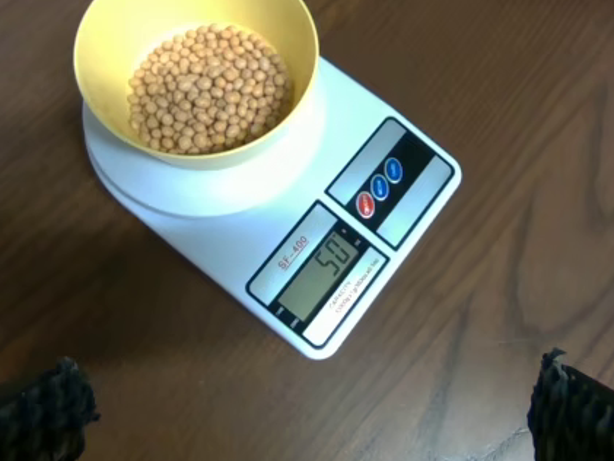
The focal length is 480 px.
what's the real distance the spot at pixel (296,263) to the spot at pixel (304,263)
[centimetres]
About 0.4 centimetres.
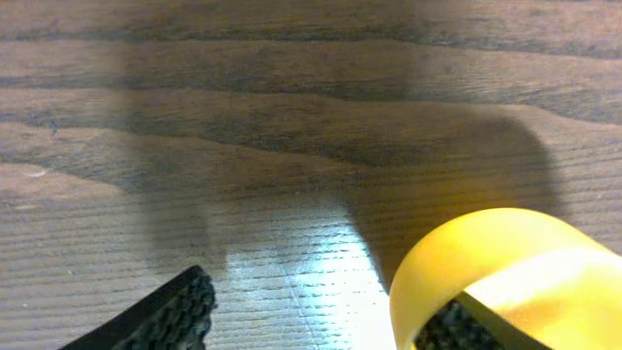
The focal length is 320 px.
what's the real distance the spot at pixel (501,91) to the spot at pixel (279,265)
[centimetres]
About 9.0 centimetres.
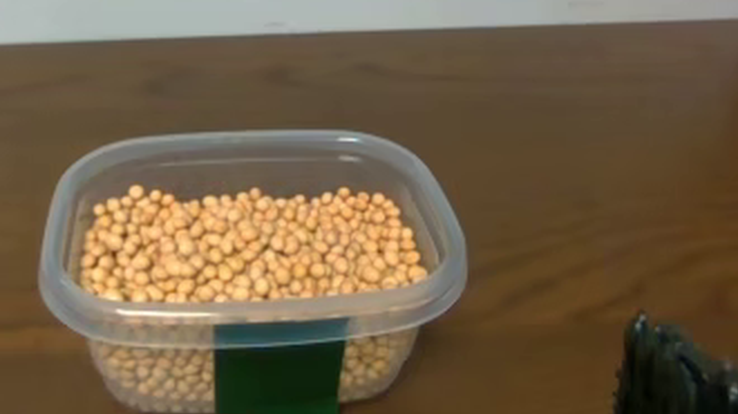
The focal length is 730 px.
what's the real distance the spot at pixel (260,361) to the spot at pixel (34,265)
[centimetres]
About 15.4 centimetres.
